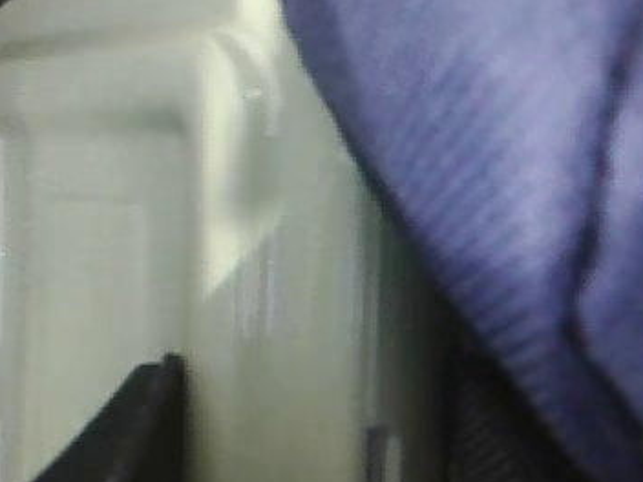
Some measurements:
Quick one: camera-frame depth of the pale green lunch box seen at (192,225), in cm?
11.1 cm

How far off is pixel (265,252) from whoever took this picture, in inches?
4.1 in

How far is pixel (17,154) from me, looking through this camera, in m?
0.142 m

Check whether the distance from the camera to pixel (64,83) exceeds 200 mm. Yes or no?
no

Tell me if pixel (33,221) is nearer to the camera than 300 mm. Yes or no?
yes

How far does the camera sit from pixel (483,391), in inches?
4.1 in

